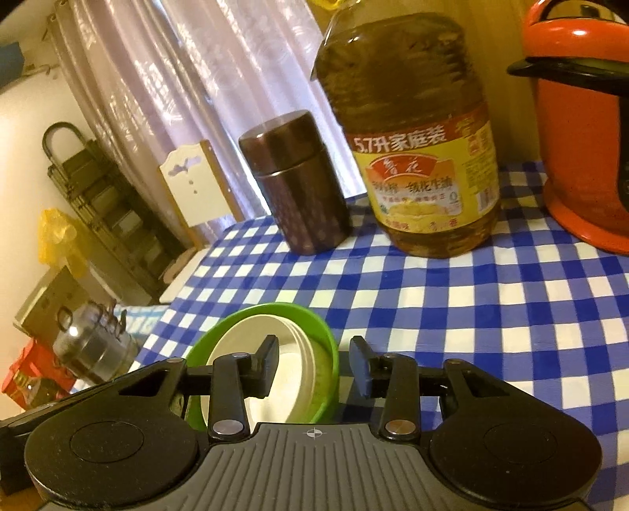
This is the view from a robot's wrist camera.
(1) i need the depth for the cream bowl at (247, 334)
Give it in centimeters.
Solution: 25.6 cm.
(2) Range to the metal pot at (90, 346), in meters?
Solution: 0.714 m.
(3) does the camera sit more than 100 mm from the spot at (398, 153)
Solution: Yes.
